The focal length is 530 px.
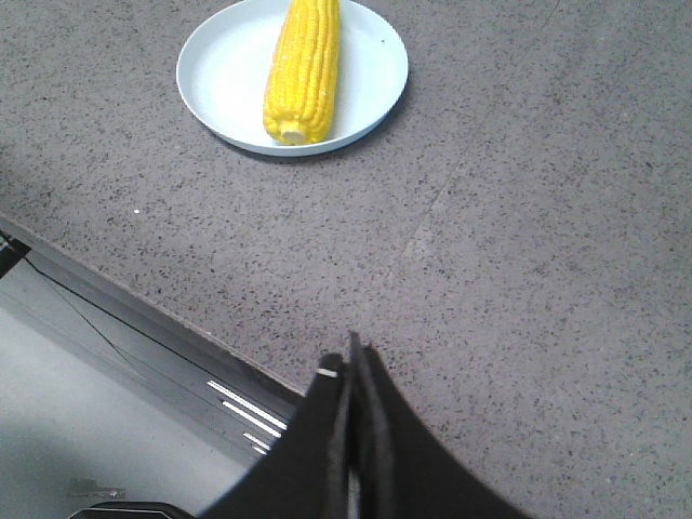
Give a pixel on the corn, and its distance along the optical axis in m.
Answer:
(301, 67), 0.383 m

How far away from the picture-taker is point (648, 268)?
35.1 centimetres

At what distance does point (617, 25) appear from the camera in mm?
486

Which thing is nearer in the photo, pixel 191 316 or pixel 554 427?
pixel 554 427

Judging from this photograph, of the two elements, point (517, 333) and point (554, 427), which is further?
point (517, 333)

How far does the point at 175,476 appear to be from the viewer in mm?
933

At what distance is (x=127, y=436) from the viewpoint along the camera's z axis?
0.959 meters

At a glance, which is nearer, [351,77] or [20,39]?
[351,77]

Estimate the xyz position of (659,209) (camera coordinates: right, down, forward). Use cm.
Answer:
(22.2, -2.6, 37.6)

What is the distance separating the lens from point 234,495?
0.066m

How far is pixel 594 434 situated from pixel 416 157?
0.217 m

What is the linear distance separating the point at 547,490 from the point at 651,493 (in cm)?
5.4

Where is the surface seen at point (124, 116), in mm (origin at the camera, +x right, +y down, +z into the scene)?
(-172, -103, 424)

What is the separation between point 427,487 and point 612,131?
1.374 feet

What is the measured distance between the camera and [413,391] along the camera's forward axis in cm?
30.8

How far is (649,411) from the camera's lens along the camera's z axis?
0.303m

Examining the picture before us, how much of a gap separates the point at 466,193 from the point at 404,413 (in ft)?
1.034

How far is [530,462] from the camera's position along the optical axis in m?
0.289
